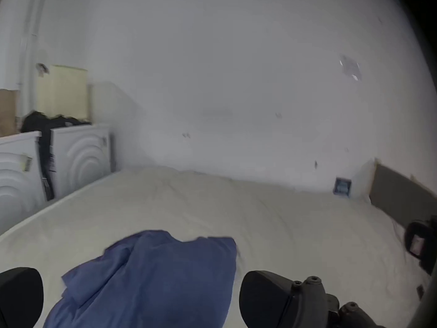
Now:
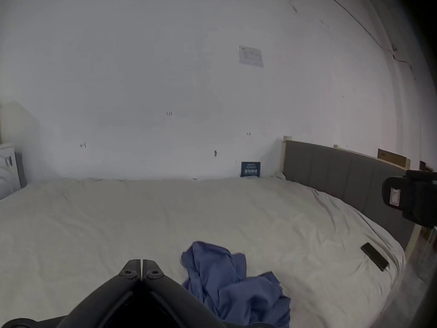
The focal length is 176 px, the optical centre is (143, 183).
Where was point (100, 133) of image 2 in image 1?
[207, 125]
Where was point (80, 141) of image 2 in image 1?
[183, 131]
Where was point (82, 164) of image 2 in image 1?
[182, 155]
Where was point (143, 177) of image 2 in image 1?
[244, 178]
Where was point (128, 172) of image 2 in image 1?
[230, 171]
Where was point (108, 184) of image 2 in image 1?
[213, 181]
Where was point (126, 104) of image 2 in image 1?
[236, 99]
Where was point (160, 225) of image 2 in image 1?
[284, 237]
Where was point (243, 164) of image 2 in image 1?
[337, 179]
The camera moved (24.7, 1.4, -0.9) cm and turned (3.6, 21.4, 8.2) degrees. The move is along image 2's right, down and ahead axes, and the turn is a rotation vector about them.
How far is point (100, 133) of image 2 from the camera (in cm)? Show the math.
In image 1: (207, 125)
Lens distortion: too large to triangulate
Estimated depth ~ 122.7 cm
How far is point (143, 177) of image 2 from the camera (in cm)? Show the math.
In image 1: (244, 178)
Lens distortion: too large to triangulate
Estimated depth ~ 129.3 cm
